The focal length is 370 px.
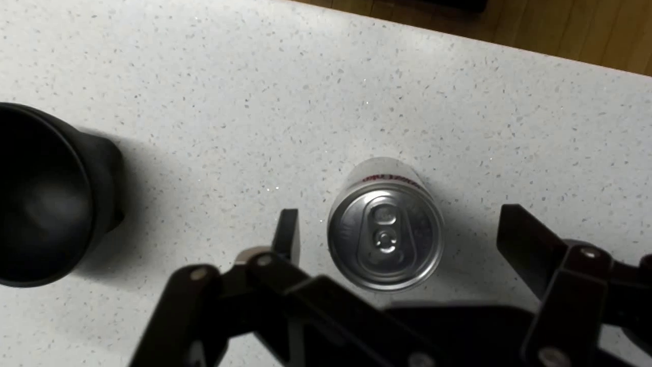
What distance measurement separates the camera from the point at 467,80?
0.257 meters

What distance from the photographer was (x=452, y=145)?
26.5cm

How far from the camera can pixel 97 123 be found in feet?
0.959

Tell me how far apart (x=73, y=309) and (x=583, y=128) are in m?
0.422

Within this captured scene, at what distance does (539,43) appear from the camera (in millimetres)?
1034

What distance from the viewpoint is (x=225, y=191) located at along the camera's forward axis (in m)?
0.289

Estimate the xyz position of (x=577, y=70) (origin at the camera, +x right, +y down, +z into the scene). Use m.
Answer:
(0.165, -0.075, 0.247)

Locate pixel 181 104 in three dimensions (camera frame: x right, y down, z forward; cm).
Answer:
(-11.1, -6.0, 28.3)

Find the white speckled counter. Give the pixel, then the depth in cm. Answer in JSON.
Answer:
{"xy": [244, 66], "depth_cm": 27.3}

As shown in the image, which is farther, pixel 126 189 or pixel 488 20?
pixel 488 20

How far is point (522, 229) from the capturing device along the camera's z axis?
0.464ft

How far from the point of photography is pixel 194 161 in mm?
288

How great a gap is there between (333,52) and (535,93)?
14.0cm

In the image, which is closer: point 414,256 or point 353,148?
point 414,256

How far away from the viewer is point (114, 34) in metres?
0.280

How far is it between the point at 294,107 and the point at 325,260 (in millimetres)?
118

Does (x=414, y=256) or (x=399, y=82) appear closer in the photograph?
(x=414, y=256)

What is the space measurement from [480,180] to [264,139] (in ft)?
0.524
